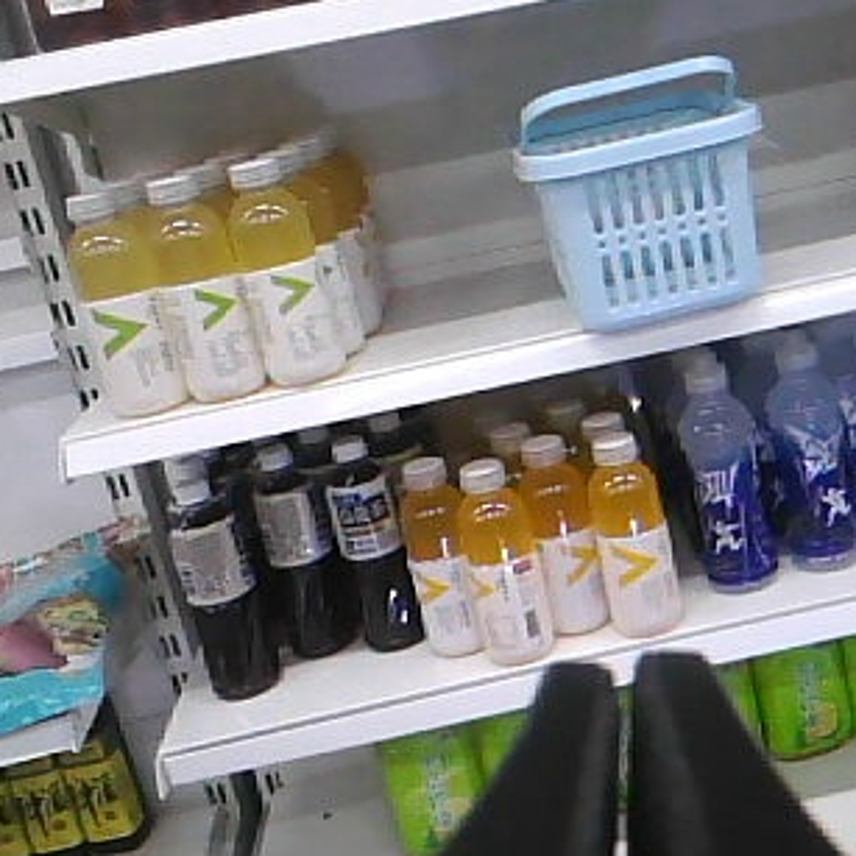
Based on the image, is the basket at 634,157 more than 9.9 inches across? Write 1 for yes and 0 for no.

0

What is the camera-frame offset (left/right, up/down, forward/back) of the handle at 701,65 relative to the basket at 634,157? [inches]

right: 2.1 inches, up: 2.9 inches, forward: 0.6 inches

